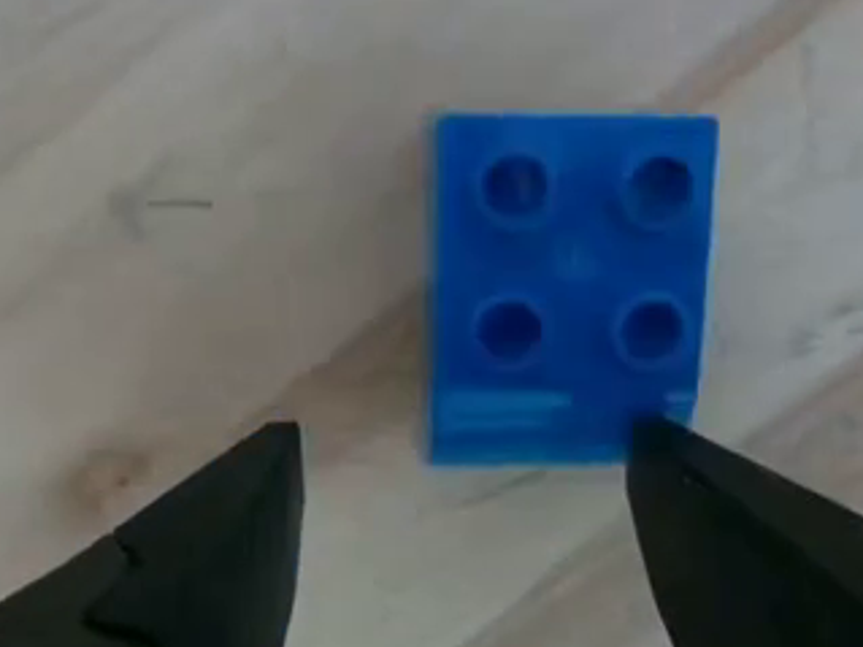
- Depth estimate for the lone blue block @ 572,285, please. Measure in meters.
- Roughly 0.100 m from the viewpoint.
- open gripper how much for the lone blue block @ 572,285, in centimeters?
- My estimate is 3.2 cm.
